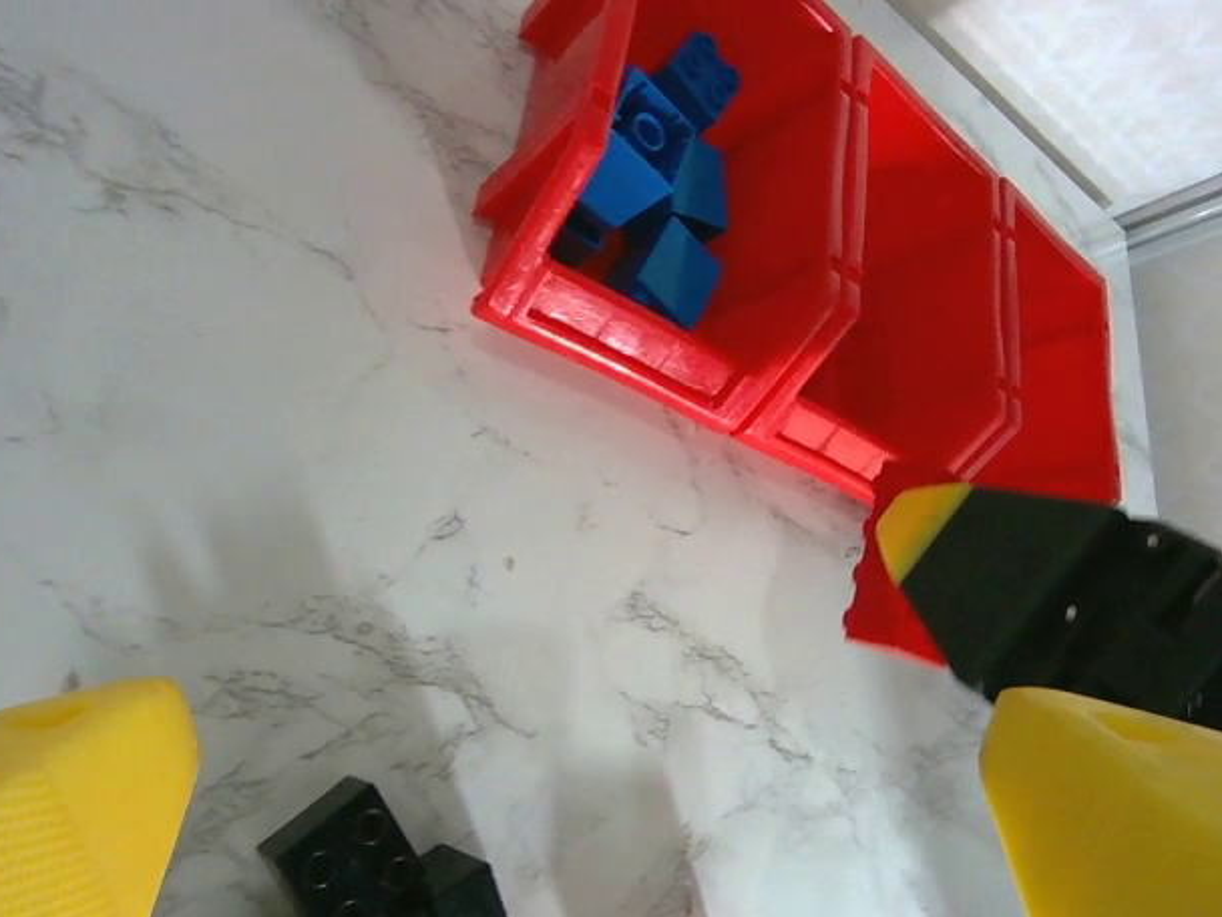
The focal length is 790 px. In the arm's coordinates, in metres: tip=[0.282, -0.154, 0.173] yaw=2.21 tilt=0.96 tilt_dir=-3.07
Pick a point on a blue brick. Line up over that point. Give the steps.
Blue brick: at (652, 125)
Spot straight below the gripper: (239, 693)
Offset right in the picture ≈ 0.097 m
Offset up in the picture ≈ 0.191 m
Picture right, in the arm's axes = (cos(yaw), sin(yaw)) = (cos(2.21), sin(2.21)) = (-0.597, 0.803)
Picture up, in the arm's axes = (-sin(yaw), cos(yaw)) = (-0.803, -0.597)
Move = offset right × picture right + offset up × picture up = 0.097 × (-0.597, 0.803) + 0.191 × (-0.803, -0.597) = (-0.211, -0.036) m
Target = tip + move = (0.282, -0.154) + (-0.211, -0.036) = (0.071, -0.190) m
Length of the move = √((-0.211)² + (-0.036)²) = 0.214 m
Lined up before the move (within 0.02 m)? 0.214 ≥ 0.02, so no
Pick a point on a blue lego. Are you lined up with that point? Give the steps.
Blue lego: at (696, 79)
Spot straight below the gripper: (239, 693)
Offset right in the picture ≈ 0.141 m
Offset up in the picture ≈ 0.248 m
Picture right, in the arm's axes = (cos(yaw), sin(yaw)) = (cos(2.21), sin(2.21)) = (-0.597, 0.803)
Picture up, in the arm's axes = (-sin(yaw), cos(yaw)) = (-0.803, -0.597)
Move = offset right × picture right + offset up × picture up = 0.141 × (-0.597, 0.803) + 0.248 × (-0.803, -0.597) = (-0.283, -0.035) m
Target = tip + move = (0.282, -0.154) + (-0.283, -0.035) = (-0.001, -0.189) m
Length of the move = √((-0.283)² + (-0.035)²) = 0.285 m
Lined up (within 0.02 m)? 0.285 ≥ 0.02, so no
